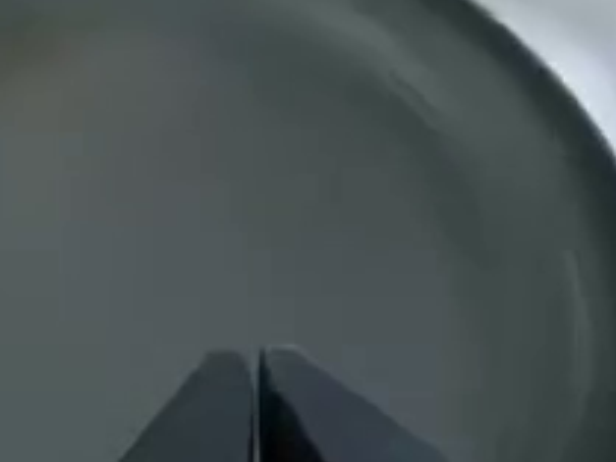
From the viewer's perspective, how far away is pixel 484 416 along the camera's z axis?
250mm

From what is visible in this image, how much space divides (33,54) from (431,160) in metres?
0.122

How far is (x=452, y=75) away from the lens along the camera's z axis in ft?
0.987

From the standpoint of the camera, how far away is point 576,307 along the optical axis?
266 millimetres

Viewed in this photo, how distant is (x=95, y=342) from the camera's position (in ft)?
0.737

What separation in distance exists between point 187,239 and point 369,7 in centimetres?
10.2

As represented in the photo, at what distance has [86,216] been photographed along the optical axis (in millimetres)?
246

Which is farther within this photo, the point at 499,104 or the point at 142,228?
the point at 499,104

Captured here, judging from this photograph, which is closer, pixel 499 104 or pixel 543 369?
pixel 543 369

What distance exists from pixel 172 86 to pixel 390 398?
0.110m

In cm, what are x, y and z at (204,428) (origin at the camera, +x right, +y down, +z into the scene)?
(-0.9, 1.7, 8.2)

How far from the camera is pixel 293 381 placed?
0.096 m

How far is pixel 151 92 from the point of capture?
278mm

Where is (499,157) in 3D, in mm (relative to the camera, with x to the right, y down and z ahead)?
(55, -22, 292)

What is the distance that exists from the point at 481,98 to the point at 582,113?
2.8 centimetres

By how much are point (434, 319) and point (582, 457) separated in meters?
0.053

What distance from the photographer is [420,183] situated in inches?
11.46

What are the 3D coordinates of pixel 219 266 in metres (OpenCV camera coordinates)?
(-0.024, 0.009, 0.253)

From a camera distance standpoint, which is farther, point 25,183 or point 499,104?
point 499,104

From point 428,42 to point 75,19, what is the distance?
10.9 cm

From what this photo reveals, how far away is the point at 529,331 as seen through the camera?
0.873 ft
